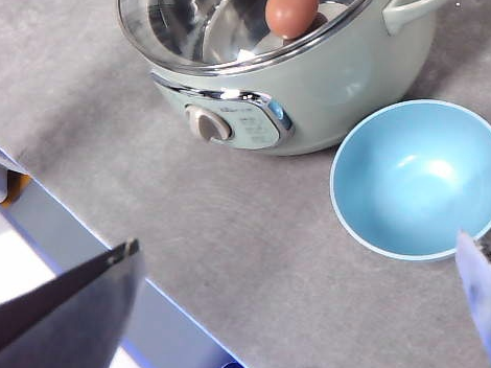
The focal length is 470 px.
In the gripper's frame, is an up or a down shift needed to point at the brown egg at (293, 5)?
up
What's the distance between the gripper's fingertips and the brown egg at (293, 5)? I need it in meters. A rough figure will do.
0.30
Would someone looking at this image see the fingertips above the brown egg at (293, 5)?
no
